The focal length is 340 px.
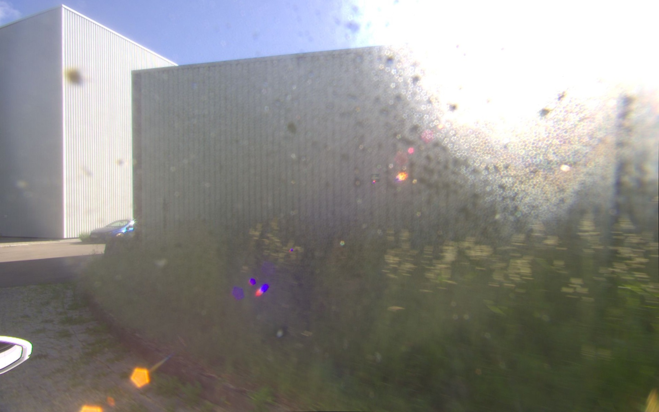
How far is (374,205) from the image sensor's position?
7.68 metres

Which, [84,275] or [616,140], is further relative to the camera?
[84,275]

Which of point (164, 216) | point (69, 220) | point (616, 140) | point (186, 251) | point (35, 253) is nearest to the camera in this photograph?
point (186, 251)

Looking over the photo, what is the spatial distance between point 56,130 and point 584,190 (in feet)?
90.0

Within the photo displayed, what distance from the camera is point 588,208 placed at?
6.25 metres

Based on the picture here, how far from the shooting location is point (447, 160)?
23.3 ft

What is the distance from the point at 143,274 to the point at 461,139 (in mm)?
6510

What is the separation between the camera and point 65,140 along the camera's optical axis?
21648 mm

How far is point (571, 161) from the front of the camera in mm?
6320

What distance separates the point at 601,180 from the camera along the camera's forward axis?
6.16 meters

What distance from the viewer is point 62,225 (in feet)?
71.1

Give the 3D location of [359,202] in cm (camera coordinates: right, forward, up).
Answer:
(69, 779, 22)

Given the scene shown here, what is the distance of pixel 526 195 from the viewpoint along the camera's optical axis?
6.60 m

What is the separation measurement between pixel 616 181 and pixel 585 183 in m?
0.47

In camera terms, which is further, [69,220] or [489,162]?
[69,220]

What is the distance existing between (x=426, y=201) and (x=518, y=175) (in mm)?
1805

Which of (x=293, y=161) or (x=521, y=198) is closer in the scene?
(x=521, y=198)

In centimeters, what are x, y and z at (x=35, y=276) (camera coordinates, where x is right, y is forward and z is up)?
(-725, 829, -151)

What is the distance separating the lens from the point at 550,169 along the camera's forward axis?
6.46 meters

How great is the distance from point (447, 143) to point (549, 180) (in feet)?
6.65

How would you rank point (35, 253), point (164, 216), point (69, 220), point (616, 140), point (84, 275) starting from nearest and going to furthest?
1. point (616, 140)
2. point (84, 275)
3. point (164, 216)
4. point (35, 253)
5. point (69, 220)

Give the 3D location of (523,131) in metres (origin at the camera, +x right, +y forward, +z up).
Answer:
(3.79, 6.59, 1.52)

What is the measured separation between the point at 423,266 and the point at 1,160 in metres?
31.7
